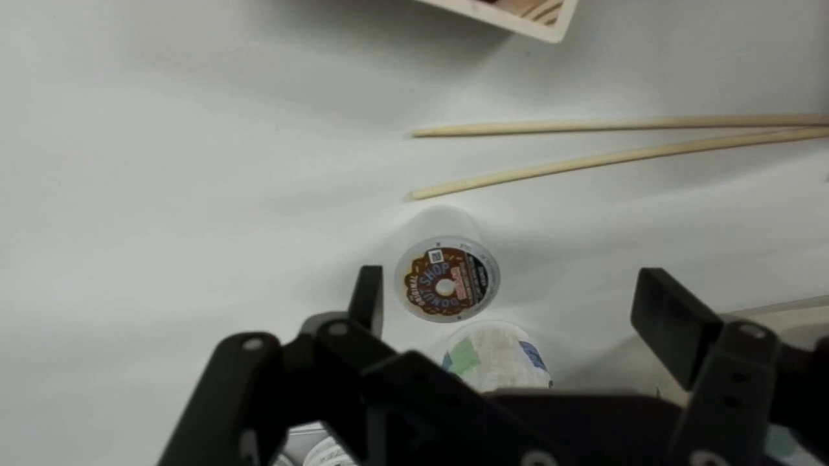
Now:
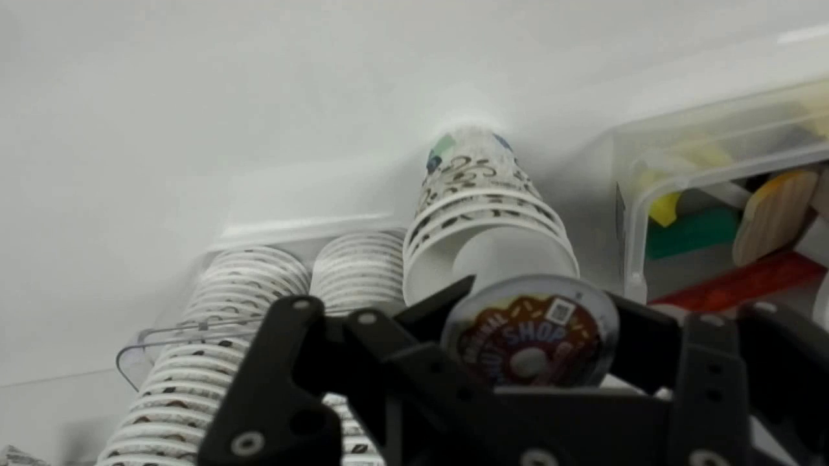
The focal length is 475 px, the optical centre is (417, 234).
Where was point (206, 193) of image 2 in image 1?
[179, 385]
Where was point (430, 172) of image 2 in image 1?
hidden
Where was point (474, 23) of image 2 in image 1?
[500, 229]
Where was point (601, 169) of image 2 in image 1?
[638, 366]
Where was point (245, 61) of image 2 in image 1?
[236, 258]
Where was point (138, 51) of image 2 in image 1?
[112, 247]
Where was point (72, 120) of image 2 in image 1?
[26, 311]
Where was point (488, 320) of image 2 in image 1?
moved
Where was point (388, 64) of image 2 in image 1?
hidden
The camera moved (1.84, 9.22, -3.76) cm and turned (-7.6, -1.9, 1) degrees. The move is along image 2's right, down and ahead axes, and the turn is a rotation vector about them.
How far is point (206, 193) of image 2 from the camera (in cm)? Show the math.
In image 1: (179, 385)
Lens distortion: small
Without the rotation = (179, 385) rotated by (7.6, 1.9, -1) degrees = (208, 320)
Shift in y = 320 - 193 = 127 px
Pixels from centre = 320 - 234 = 86 px
Depth = (focal length × move down - pixels from centre × move ahead) / shift = (475 × 9.22 - 86 × (-3.76)) / 127 = (4379.5 - (-323.36)) / 127 = 4702.86 / 127 = 37.0 cm
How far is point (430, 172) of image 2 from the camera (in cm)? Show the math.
In image 1: hidden, so can't triangulate
Depth by eye ≈ 30.3 cm
